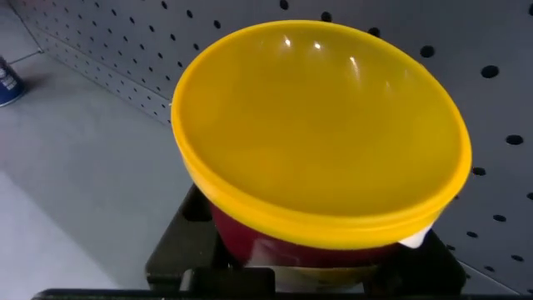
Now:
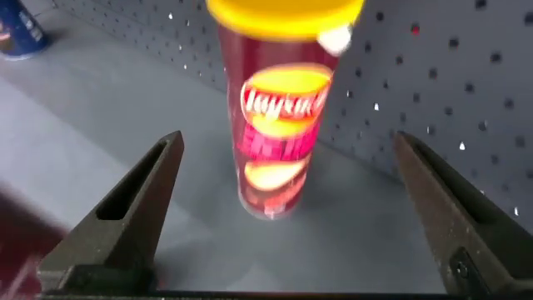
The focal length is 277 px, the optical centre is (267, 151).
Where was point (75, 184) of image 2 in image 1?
[14, 276]
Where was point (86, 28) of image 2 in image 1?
[68, 75]
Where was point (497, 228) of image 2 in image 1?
on the gripper
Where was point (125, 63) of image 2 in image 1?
[103, 116]
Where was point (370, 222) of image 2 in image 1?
out of view
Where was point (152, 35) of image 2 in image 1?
[134, 87]
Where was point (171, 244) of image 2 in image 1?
out of view
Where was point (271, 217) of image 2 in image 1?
out of view
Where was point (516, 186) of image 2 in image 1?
out of view
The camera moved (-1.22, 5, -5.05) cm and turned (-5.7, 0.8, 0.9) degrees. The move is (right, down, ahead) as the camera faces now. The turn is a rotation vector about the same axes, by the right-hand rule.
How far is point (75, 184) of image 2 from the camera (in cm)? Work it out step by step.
In image 1: (14, 276)
Lens distortion: small
Without the rotation = (14, 276) rotated by (5.7, -0.8, -0.9) degrees = (19, 249)
Disparity in y = 249 - 184 = 65 px
Pixels from centre = 249 - 151 = 98 px
Depth = (focal length × move down - pixels from centre × move ahead) / disparity = (277 × 5 - 98 × (-5.05)) / 65 = (1385 - (-494.9)) / 65 = 1879.9 / 65 = 28.9 cm
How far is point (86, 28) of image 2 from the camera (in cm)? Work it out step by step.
In image 1: (68, 75)
Lens distortion: small
Without the rotation = (68, 75) rotated by (5.7, -0.8, -0.9) degrees = (54, 47)
Disparity in x = 54 - 86 = -32 px
Pixels from centre = 54 - 267 = -213 px
Depth = (focal length × move right - pixels from centre × move ahead) / disparity = (277 × (-1.22) - (-213) × (-5.05)) / (-32) = (-337.94 - 1075.65) / (-32) = -1413.59 / (-32) = 44.2 cm
